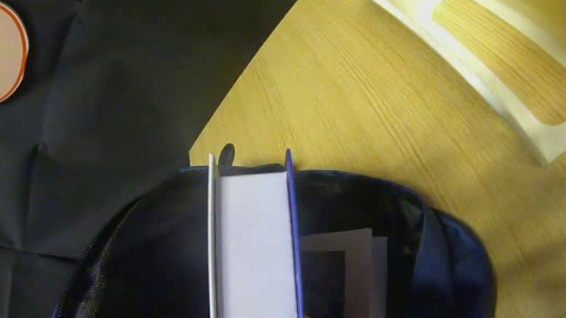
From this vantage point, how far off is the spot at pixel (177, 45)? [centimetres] 49.6
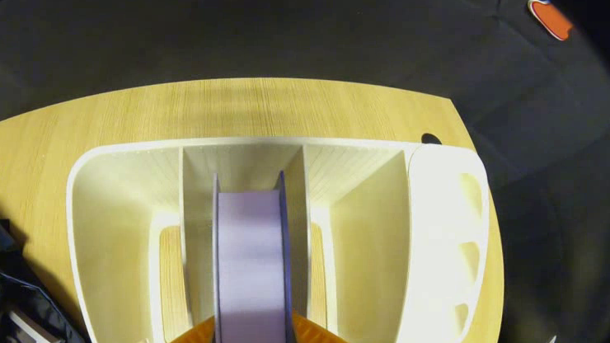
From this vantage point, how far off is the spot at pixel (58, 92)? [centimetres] 27.8
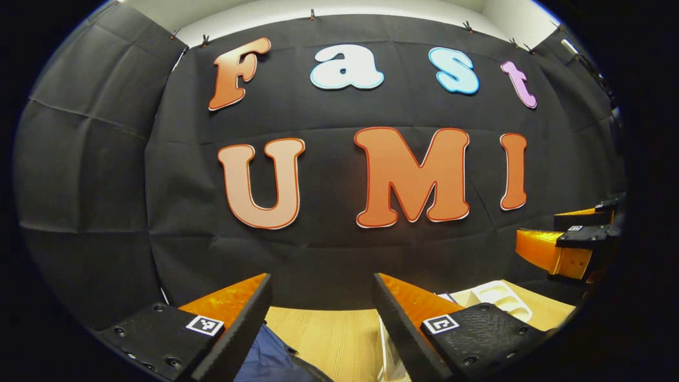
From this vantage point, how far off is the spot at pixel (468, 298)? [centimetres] 38.7
